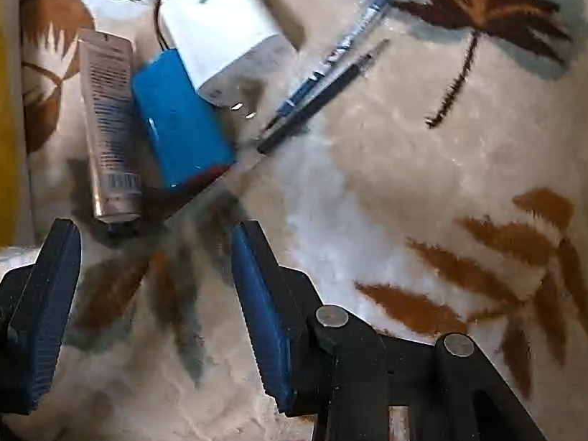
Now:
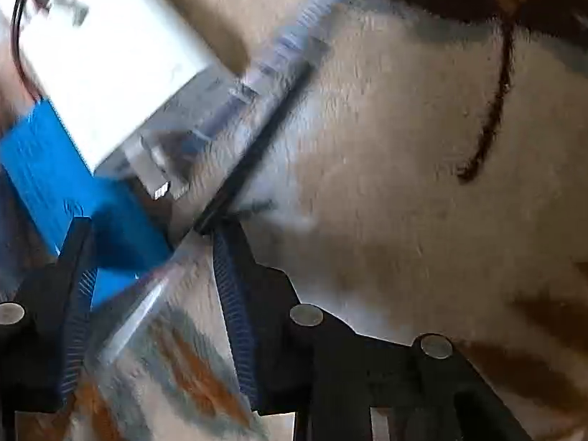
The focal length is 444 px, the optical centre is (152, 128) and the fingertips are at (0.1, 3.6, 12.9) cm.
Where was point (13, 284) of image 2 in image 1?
[124, 174]
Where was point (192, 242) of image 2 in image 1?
[251, 152]
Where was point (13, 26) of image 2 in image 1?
[156, 1]
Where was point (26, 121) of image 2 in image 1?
[154, 64]
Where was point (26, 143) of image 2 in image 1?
[153, 78]
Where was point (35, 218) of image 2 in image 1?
[150, 131]
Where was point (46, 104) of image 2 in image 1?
[174, 51]
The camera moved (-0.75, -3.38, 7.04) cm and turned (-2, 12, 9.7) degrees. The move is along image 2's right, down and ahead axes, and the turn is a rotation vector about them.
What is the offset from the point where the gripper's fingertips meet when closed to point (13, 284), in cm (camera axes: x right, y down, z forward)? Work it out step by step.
Same point in image 1: (124, 174)
Lens distortion: too large to triangulate
Depth by eye ≈ 14.0 cm
Right of the camera ≈ -4.8 cm
Down from the camera ≈ 5.3 cm
From the fingertips = (right, down, depth) − fingertips = (-4.8, 5.3, 14.0) − (0.1, 3.6, 12.9) = (-4.9, 1.7, 1.1) cm
Between the fingers? no
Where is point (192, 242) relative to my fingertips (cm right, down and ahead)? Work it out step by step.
Same point in image 1: (251, 152)
Lens distortion: small
Corrected for the turn = (251, 152) rotated by (2, -12, -9.7) degrees = (158, 127)
Shift in y = 127 − 242 = -115 px
Pixels from centre = 127 − 128 = -1 px
Depth = (focal length × move down − pixels from centre × move ahead) / shift = (444 × (-3.38) − (-1) × 7.04) / (-115) = (-1500.72 − (-7.04)) / (-115) = -1493.68 / (-115) = 13.0 cm
Right of the camera = (x − centre x) × depth / focal length = (192 − 152) × 13.0 / 444 = 1.2 cm
Down from the camera = (y − centre y) × depth / focal length = (242 − 128) × 13.0 / 444 = 3.3 cm
From the fingertips = (right, down, depth) − fingertips = (1.2, 3.3, 13.0) − (0.1, 3.6, 12.9) = (1.1, -0.3, 0.1) cm
Between the fingers? yes
